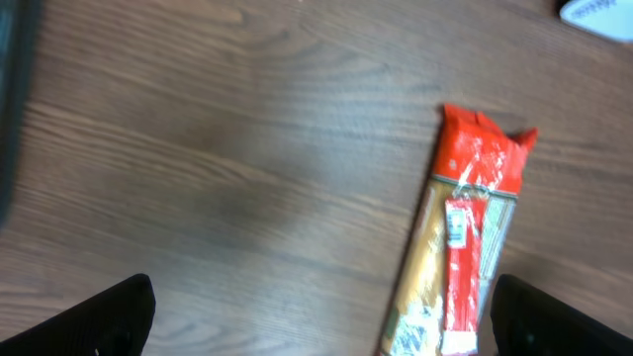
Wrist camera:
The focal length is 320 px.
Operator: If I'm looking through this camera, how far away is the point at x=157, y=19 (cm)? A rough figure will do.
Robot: about 26 cm
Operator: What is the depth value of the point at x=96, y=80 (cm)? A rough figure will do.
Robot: about 26 cm
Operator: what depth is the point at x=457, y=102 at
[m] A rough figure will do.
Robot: about 0.30 m
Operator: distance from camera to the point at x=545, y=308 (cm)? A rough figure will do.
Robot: about 7 cm
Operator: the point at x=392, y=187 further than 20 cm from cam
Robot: yes
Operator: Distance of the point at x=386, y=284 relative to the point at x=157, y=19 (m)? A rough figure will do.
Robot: about 0.32 m
